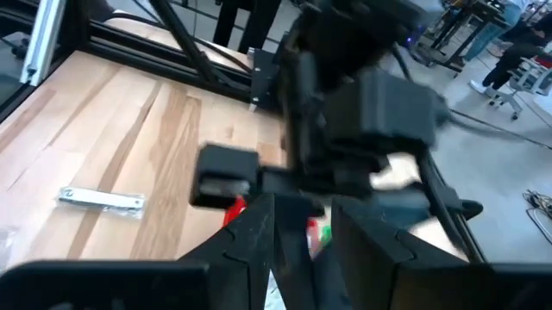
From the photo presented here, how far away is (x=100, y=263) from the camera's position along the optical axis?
3.5cm

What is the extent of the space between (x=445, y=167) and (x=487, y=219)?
1.731ft

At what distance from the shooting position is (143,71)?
1.633 feet

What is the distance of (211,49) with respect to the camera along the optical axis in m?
0.628

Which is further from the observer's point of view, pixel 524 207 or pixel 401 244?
pixel 524 207

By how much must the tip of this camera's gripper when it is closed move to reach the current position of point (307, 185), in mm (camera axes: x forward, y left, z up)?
(64, -9, 1)

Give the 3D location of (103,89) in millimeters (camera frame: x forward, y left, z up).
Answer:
(434, 270, 107)

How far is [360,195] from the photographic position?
0.174 meters

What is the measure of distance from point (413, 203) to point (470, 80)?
558.3cm

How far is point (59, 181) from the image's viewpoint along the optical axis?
317 millimetres

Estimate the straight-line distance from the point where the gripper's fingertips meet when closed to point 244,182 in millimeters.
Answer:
50

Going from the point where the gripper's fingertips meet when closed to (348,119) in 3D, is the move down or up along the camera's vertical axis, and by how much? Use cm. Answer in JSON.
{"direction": "up", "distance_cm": 3.9}

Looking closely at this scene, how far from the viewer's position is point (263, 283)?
0.080m

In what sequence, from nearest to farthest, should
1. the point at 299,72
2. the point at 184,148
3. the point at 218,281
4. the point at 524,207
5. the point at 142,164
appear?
1. the point at 218,281
2. the point at 299,72
3. the point at 142,164
4. the point at 184,148
5. the point at 524,207

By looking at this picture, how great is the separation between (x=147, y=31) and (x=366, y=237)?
0.635 metres

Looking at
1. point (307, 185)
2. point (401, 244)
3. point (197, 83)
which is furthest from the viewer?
point (197, 83)

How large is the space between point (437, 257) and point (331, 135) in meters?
0.105

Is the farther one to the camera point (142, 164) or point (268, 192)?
point (142, 164)

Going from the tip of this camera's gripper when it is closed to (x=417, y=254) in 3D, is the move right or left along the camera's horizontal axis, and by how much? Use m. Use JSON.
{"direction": "right", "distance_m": 0.021}

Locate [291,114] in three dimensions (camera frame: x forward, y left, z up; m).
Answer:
(0.203, -0.012, 0.031)

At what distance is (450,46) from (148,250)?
18.818 feet

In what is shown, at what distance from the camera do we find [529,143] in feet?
12.278

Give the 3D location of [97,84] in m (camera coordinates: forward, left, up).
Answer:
(0.435, 0.279, 0.114)

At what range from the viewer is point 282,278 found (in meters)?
0.154

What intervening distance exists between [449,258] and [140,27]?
26.19 inches

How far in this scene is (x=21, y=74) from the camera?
0.392 m

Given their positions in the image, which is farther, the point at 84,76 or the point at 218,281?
the point at 84,76
